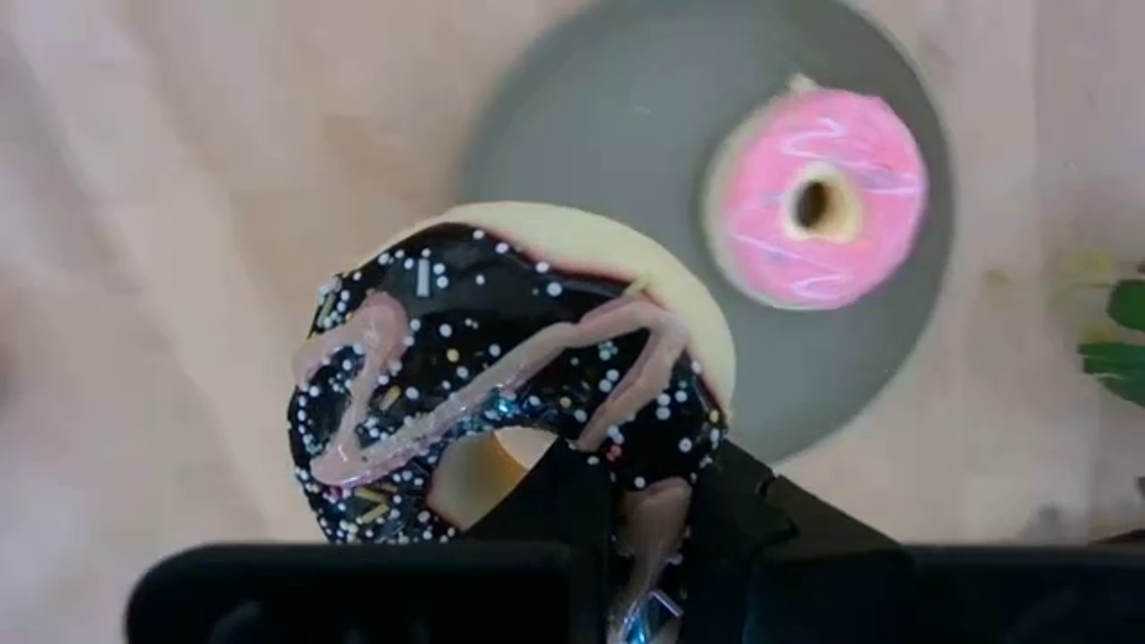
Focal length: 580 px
Width of the pink donut at (816,186) please. Roughly is fine. Tell me briefly. Around 9 cm, I'd say.
